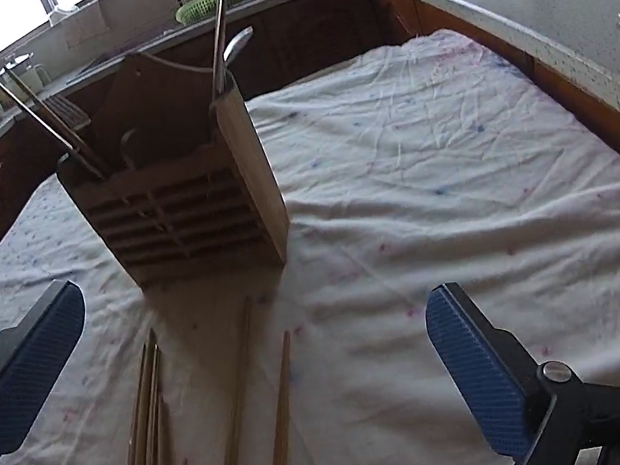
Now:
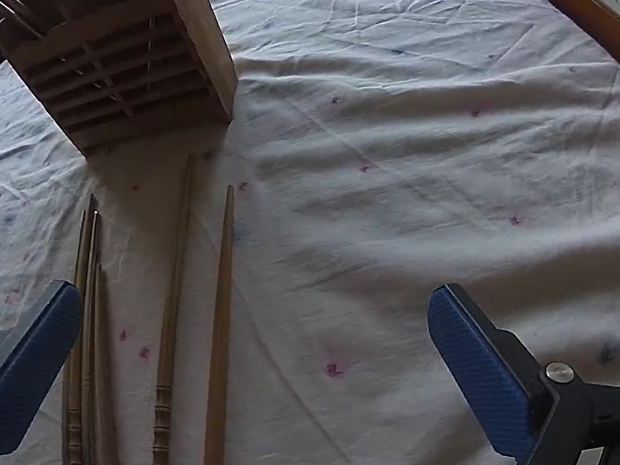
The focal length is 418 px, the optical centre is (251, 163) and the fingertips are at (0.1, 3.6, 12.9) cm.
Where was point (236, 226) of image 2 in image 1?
[292, 368]
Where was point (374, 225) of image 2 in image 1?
[418, 366]
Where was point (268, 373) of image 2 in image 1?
out of view
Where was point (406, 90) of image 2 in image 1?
[447, 235]
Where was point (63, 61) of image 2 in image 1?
[125, 203]
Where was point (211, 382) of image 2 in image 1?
out of view
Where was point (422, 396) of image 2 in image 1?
out of view
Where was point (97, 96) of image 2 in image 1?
[157, 238]
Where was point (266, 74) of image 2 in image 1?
[316, 217]
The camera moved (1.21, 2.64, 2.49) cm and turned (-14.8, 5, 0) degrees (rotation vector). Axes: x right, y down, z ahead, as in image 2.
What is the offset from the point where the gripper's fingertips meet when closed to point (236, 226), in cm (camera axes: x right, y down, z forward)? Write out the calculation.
In image 1: (292, 368)
Lens distortion: too large to triangulate
Depth by eye: about 23.5 cm
Right of the camera = (x - centre x) * depth / focal length = (236 - 251) * 23.5 / 418 = -0.8 cm
Down from the camera = (y - centre y) * depth / focal length = (226 - 163) * 23.5 / 418 = 3.5 cm
Offset = (right, down, depth) - fingertips = (-0.8, 3.5, 23.5) - (0.1, 3.6, 12.9) = (-0.9, -0.1, 10.6) cm
Between the fingers? no
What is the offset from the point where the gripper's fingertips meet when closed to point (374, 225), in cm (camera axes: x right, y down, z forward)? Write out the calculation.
In image 1: (418, 366)
Lens distortion: too large to triangulate
Depth by eye: about 20.4 cm
Right of the camera: about 6.2 cm
Down from the camera: about 3.2 cm
Offset = (right, down, depth) - fingertips = (6.2, 3.2, 20.4) - (0.1, 3.6, 12.9) = (6.1, -0.4, 7.5) cm
Between the fingers? no
